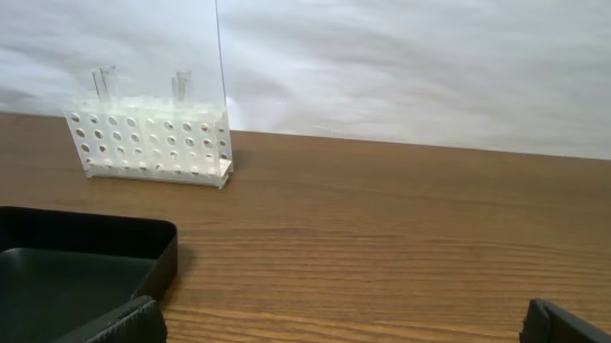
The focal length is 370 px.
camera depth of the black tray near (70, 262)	0.340 meters
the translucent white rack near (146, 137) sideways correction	left by 0.240 meters
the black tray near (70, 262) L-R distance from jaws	left by 0.255 meters
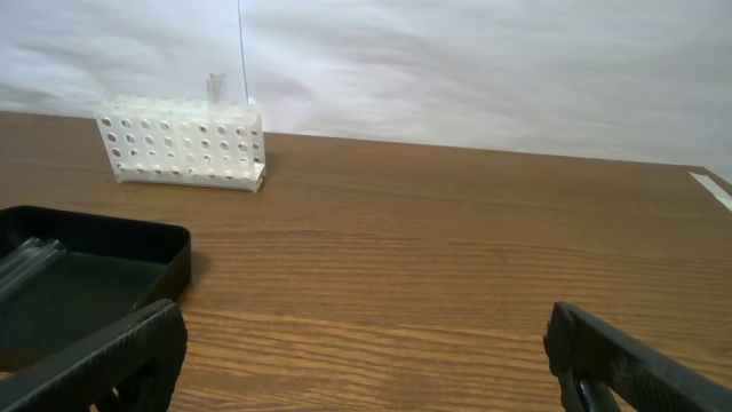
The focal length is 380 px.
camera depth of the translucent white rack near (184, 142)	0.435 meters
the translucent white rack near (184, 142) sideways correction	left by 0.216 meters
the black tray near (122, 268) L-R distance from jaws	left by 0.225 meters
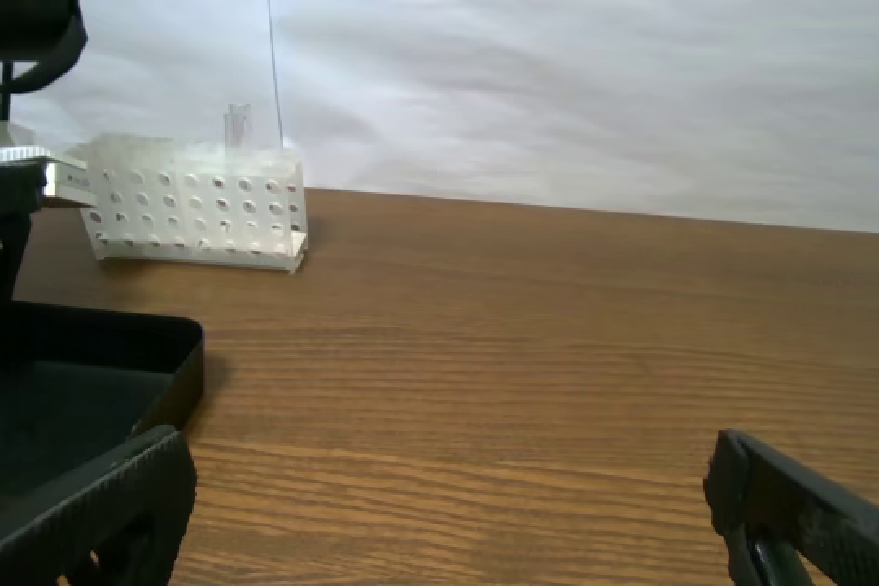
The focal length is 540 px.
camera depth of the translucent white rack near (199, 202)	0.440 meters
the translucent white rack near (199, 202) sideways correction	left by 0.213 meters
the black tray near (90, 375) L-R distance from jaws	left by 0.236 meters
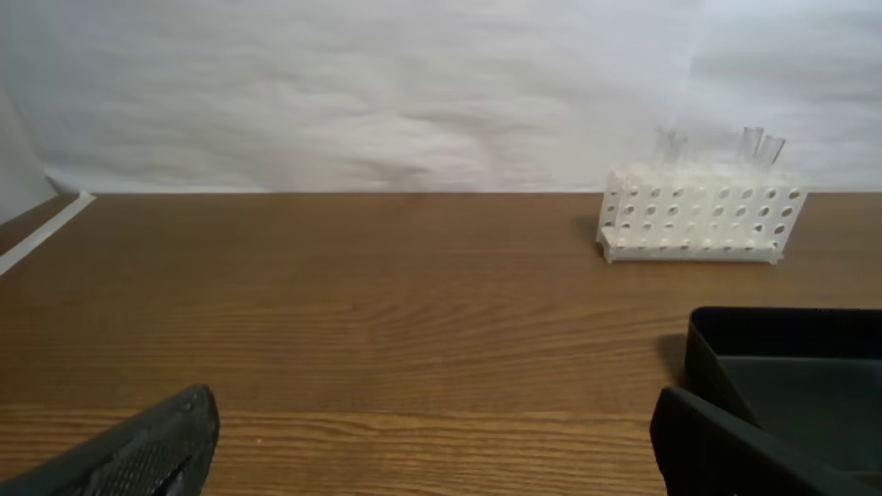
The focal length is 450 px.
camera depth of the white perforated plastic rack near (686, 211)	0.439 meters
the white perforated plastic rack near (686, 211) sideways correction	right by 0.230 meters
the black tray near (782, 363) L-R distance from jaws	right by 0.255 meters
